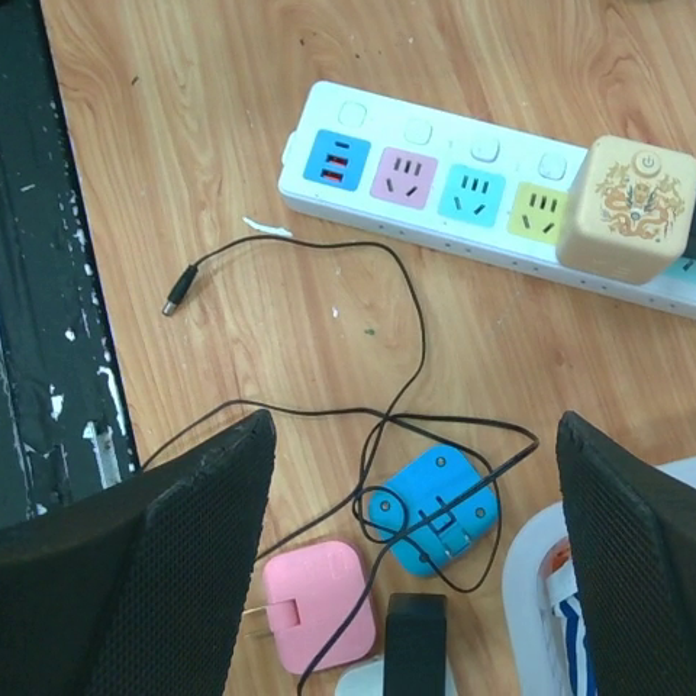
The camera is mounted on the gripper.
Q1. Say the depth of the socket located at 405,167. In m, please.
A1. around 0.373 meters

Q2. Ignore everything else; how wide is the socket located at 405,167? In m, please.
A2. around 0.033 meters

